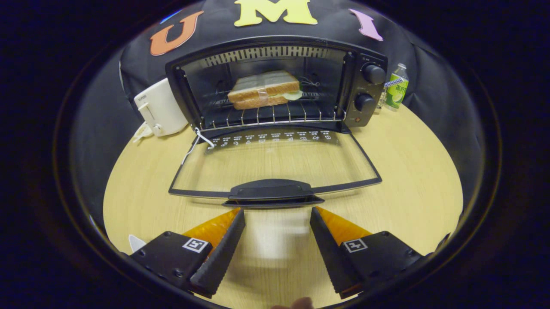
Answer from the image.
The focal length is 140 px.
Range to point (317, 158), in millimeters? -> 217 millimeters, roughly.
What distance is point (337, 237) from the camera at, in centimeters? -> About 8.3 centimeters.
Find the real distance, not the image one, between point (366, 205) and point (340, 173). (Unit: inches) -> Looks like 2.7 inches.
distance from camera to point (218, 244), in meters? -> It's roughly 0.077 meters from the lens.
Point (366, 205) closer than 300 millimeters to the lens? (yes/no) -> Yes
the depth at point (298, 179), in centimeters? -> Around 19.0 centimeters.
